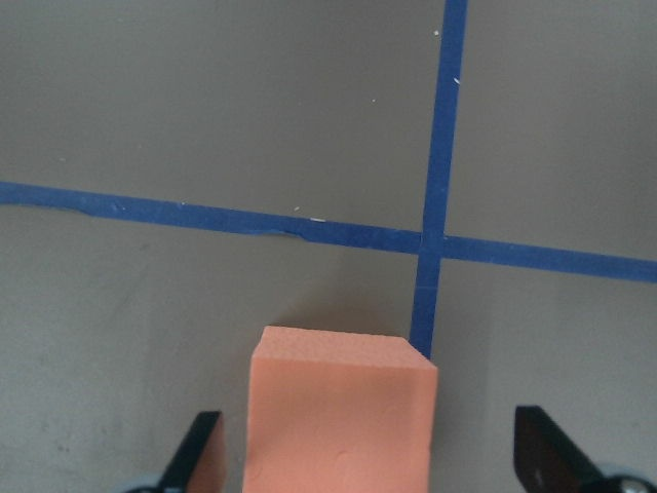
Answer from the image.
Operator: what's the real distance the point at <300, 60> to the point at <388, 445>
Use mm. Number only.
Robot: 154
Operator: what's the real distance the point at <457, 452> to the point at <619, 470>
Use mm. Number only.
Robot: 74
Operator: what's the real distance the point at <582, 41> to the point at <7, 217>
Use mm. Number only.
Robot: 257
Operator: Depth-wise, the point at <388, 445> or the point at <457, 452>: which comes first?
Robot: point at <388, 445>
